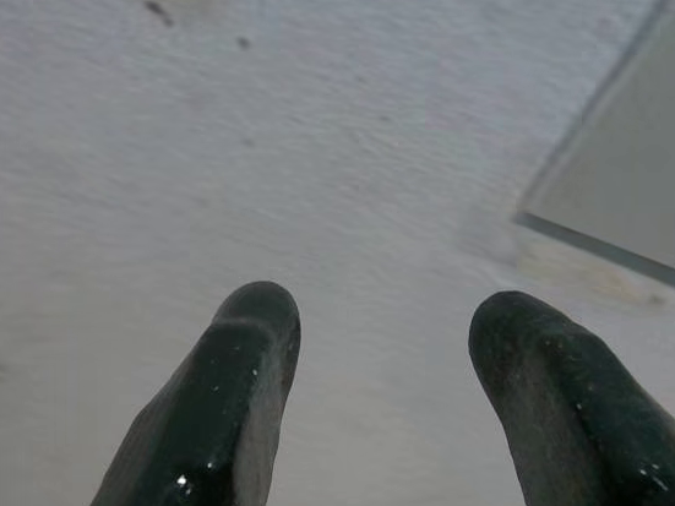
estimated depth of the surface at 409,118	0.18 m
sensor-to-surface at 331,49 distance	0.17 m
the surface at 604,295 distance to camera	0.23 m
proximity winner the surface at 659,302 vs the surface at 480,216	the surface at 480,216
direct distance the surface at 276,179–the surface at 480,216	0.08 m
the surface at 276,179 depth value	0.19 m
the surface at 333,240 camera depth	0.21 m
